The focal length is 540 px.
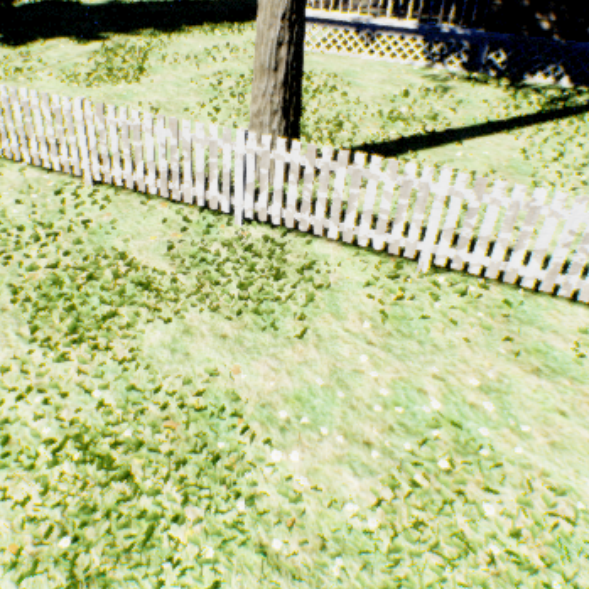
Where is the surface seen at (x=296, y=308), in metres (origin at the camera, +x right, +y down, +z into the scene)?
(-0.01, 0.12, 6.16)

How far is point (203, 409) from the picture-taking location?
4.94 metres

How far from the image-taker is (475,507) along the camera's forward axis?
4563mm

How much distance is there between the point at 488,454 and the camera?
16.2ft

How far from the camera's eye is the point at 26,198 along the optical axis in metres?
7.50

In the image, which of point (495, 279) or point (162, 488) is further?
point (495, 279)

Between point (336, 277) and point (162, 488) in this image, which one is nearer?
point (162, 488)

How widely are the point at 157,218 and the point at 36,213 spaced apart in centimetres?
171

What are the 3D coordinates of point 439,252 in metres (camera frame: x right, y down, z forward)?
(1.70, -0.55, 6.65)

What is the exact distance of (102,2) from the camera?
18.9m

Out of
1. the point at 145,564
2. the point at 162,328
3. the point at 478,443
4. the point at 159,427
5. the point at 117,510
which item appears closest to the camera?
the point at 145,564

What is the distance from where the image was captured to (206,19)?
17.4m

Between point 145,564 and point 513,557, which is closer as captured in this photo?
point 145,564

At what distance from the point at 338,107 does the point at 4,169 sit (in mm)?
6792

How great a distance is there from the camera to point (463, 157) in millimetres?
9691

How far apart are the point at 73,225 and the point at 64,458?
3.65 meters

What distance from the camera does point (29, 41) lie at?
46.3ft

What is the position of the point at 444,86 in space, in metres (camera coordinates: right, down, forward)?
(3.59, -5.07, 12.90)

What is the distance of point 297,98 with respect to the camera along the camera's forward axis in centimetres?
771

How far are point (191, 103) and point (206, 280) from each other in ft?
20.1

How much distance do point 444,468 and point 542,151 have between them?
752 cm

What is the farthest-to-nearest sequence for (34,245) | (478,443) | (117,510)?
(34,245) > (478,443) > (117,510)

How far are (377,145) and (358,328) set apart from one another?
16.4 ft
